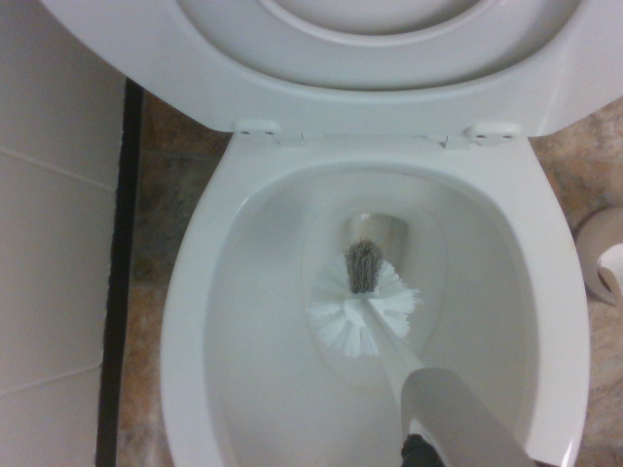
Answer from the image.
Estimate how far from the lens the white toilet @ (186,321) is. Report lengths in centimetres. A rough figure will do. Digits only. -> 51
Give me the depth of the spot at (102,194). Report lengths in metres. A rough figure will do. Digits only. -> 0.86
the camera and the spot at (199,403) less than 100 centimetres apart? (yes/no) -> yes
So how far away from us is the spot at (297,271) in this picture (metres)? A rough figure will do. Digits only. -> 0.67
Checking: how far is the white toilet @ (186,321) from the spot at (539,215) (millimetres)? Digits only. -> 313
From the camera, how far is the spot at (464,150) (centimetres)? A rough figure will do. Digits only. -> 51
